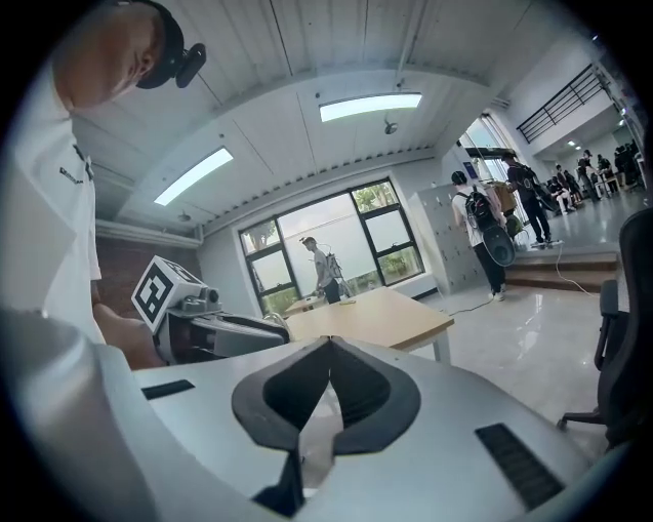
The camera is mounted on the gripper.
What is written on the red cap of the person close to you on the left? The cap on that person is black, not red.
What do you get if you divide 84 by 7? 84 divided by 7 is 12.
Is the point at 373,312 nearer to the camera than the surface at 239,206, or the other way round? point at 373,312
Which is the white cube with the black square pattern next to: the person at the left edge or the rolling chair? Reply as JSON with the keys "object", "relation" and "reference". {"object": "white cube with black square pattern", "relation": "next to", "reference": "person at the left edge"}
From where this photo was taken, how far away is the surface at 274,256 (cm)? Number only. 314
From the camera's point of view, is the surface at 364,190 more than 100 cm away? Yes
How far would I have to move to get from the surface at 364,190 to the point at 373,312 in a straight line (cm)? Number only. 287
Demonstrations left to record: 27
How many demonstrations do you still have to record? There are 27 demonstrations left to record.
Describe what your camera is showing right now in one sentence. A fisheye view of a bright indoor space with a light wooden tabletop, a large window, a person close by at the left edge, and several other people farther away.
